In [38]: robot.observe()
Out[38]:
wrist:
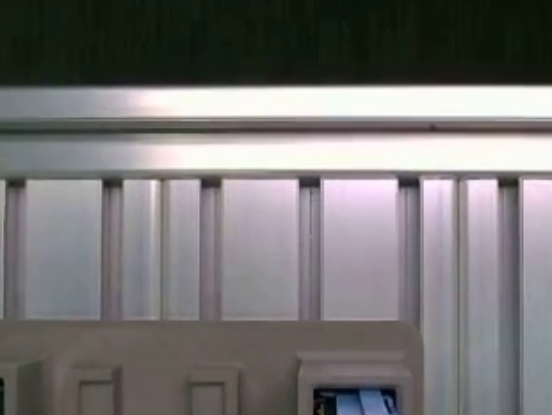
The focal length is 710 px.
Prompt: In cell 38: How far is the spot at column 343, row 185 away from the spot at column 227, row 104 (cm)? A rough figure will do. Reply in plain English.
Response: I'd say 6 cm.

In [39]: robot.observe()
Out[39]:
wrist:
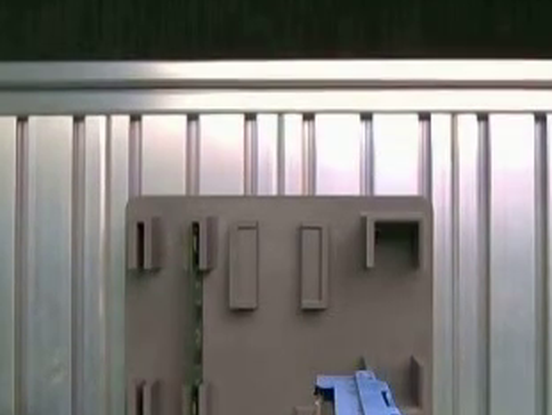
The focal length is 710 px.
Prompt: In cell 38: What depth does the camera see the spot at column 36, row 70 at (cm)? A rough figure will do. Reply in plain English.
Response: Its depth is about 115 cm.

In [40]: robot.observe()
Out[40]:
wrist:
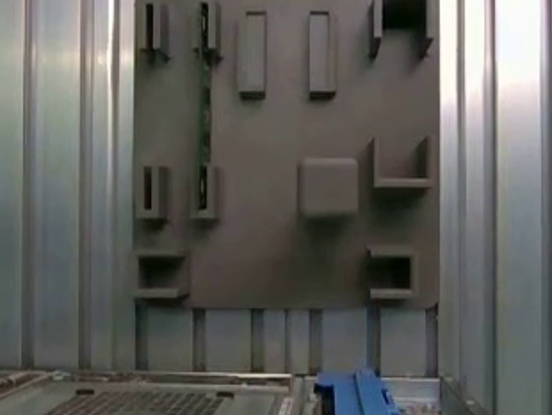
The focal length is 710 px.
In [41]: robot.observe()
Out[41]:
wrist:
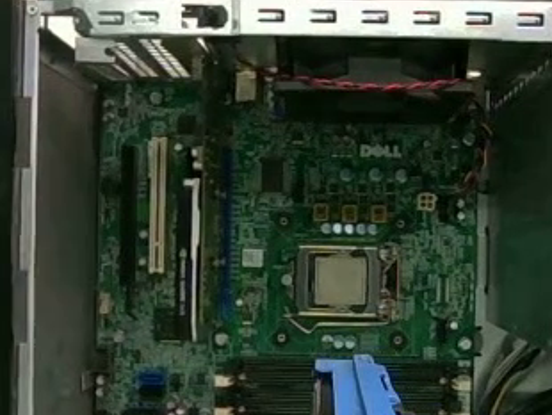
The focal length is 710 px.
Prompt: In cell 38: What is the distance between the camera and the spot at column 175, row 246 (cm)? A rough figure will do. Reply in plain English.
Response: 28 cm from the camera.

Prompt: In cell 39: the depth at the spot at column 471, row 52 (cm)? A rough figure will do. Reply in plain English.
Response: Somewhere near 125 cm.

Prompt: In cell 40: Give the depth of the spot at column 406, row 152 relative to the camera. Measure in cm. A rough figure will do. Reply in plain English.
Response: About 47 cm.

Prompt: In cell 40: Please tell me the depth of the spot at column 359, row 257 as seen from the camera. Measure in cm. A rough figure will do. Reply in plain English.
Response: The spot at column 359, row 257 sits about 47 cm away.

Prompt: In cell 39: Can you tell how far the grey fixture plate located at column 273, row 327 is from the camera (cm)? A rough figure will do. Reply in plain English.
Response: About 47 cm from the camera.

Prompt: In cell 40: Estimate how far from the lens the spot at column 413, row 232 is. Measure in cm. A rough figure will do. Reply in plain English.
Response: Depth: 47 cm.

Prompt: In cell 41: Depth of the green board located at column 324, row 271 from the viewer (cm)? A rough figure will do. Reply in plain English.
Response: Somewhere near 44 cm.

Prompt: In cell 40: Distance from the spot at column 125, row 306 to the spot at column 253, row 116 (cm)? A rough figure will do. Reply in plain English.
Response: Around 16 cm.

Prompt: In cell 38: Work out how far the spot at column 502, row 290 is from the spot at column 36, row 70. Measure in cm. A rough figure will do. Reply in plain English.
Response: Somewhere around 102 cm.

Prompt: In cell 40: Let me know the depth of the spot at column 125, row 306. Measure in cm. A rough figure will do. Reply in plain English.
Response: Looks like 49 cm.

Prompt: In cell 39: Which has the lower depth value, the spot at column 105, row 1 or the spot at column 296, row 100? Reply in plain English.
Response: The spot at column 296, row 100 is in front.

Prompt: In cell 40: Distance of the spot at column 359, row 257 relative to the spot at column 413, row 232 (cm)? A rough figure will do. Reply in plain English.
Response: Around 4 cm, point to point.

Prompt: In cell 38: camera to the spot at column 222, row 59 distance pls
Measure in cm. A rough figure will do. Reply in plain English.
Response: 113 cm from the camera.

